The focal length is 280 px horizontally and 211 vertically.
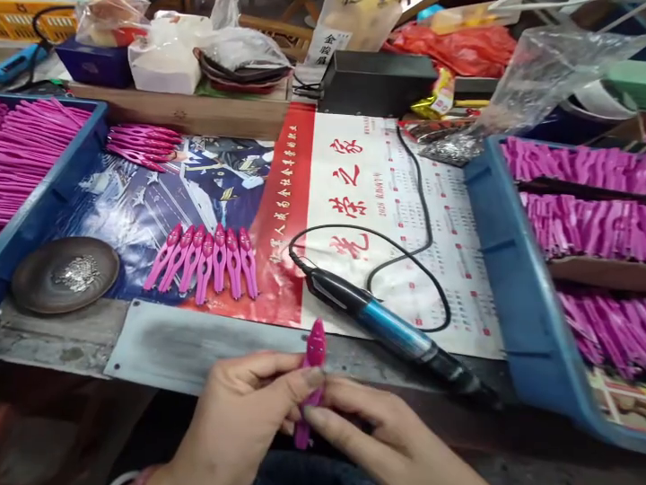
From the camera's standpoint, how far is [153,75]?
0.30 m

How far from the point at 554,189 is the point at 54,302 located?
1.976 ft

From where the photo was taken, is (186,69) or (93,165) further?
(93,165)

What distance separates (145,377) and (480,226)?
0.48m

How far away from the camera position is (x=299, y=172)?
0.45m

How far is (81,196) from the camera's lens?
31.6 cm

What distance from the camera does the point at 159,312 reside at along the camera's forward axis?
29.1 centimetres

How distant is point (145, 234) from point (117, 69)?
0.31m

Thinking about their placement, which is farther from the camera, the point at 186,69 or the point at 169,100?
the point at 169,100

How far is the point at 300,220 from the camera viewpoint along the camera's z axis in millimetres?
411

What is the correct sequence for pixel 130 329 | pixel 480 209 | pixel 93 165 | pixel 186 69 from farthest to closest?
pixel 480 209 → pixel 93 165 → pixel 186 69 → pixel 130 329

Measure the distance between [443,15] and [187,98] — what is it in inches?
25.05

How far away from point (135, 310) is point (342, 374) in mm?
234

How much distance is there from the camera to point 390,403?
25.0cm

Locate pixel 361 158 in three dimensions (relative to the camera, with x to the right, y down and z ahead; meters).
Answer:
(0.062, -0.187, 0.506)

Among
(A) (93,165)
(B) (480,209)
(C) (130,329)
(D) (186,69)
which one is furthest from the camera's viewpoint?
(B) (480,209)

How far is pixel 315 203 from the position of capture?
0.43 m

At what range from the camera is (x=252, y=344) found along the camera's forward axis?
0.31 m

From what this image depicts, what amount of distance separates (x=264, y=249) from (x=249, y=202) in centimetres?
9.8

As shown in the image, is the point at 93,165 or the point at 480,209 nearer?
the point at 93,165

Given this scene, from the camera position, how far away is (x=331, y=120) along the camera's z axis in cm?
53.2

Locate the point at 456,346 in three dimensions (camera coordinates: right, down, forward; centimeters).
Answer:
(13.0, 14.2, 39.5)

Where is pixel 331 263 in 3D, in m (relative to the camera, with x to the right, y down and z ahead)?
(0.008, 0.034, 0.394)
